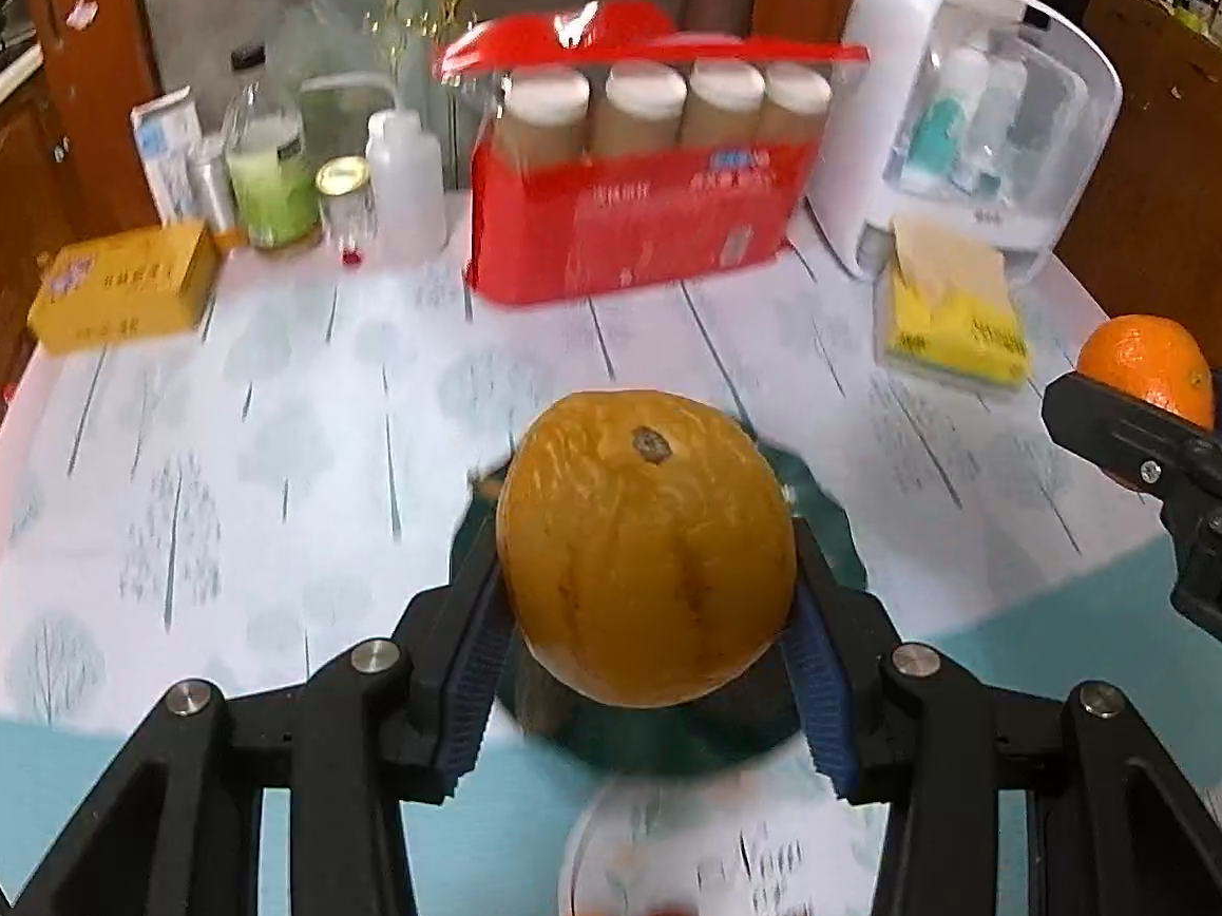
How far apart are the wrinkled yellow-orange fruit seen at (648, 558) and the yellow tissue pack seen at (941, 297) in real space, point to point?
a) 47.7 cm
b) 21.8 cm
c) 104.5 cm
a) 47.7 cm

gripper aperture needed for the wrinkled yellow-orange fruit seen at (648, 558)?
a) 2.2 cm
b) 9.5 cm
c) 1.1 cm
d) 4.6 cm
d) 4.6 cm

Tell which is farther away: the yellow tissue pack seen at (941, 297) or the wrinkled yellow-orange fruit seen at (648, 558).
a) the yellow tissue pack
b) the wrinkled yellow-orange fruit
a) the yellow tissue pack

